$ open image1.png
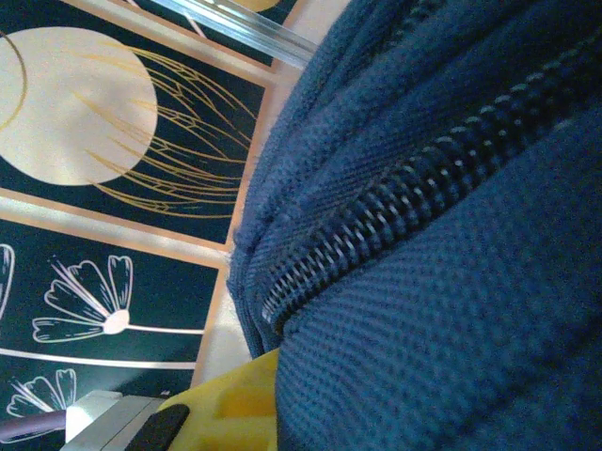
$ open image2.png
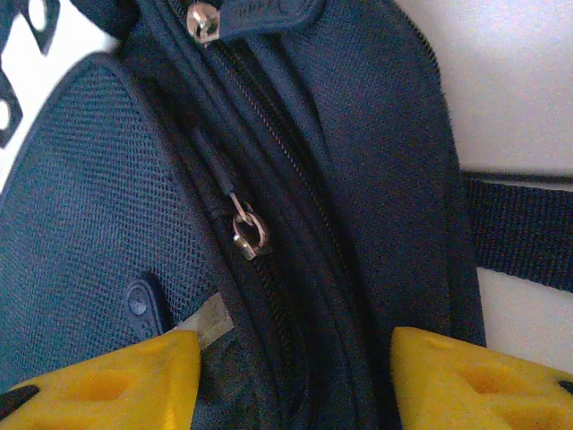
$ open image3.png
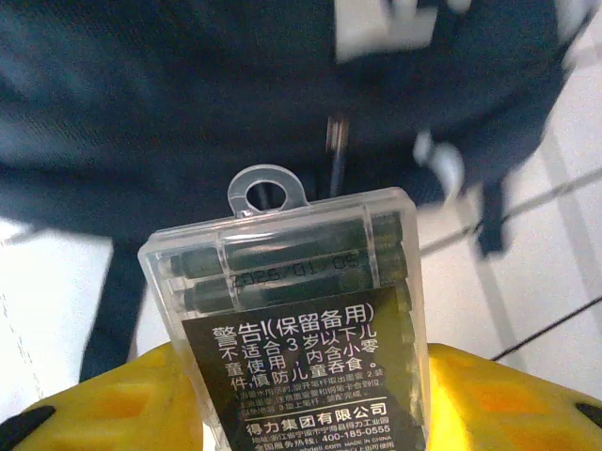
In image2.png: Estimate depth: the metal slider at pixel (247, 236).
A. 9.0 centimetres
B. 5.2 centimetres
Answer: A
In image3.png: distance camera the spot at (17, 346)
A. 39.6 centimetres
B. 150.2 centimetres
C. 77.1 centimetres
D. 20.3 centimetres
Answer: D
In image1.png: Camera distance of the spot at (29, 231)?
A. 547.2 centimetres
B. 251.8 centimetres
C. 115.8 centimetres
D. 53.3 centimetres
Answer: D
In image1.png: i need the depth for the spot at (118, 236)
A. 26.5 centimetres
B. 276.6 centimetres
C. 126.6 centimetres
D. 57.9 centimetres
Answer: D
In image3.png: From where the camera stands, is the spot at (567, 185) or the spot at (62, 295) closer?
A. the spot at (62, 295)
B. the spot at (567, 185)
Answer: A
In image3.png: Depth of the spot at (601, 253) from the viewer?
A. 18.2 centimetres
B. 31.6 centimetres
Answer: B
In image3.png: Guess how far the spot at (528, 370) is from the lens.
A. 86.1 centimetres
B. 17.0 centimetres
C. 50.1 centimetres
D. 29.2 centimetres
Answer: D
